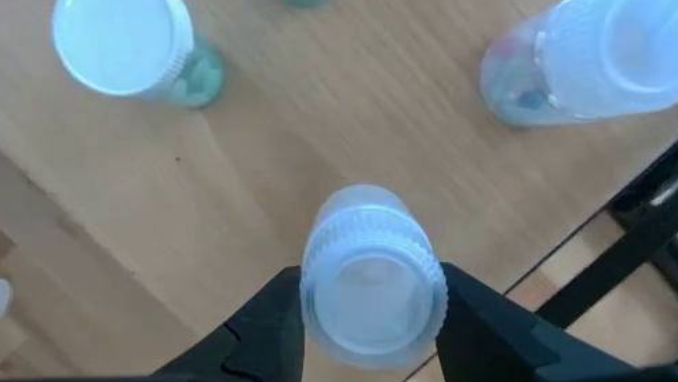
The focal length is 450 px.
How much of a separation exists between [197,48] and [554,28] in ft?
0.335

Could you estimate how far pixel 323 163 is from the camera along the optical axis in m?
0.160

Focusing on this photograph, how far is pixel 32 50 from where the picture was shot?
0.483ft

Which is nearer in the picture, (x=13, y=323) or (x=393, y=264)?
(x=393, y=264)

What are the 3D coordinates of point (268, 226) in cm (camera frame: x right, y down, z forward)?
(-2.6, 1.3, 15.9)

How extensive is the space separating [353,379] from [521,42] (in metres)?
0.129

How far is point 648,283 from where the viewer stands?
333mm

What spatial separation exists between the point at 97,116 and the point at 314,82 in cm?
7.6

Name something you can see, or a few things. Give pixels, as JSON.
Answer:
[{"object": "clear bottle", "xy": [372, 279]}]

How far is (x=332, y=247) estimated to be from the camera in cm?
8.8

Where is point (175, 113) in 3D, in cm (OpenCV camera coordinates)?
(-5.6, -2.7, 15.3)

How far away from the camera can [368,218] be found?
0.317 feet

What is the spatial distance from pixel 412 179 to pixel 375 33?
5.3 centimetres

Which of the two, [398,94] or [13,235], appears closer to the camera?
[398,94]

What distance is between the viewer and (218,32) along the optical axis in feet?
0.499

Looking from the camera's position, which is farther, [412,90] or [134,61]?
[412,90]

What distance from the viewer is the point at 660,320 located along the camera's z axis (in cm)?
32.9

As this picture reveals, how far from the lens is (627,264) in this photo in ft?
0.435
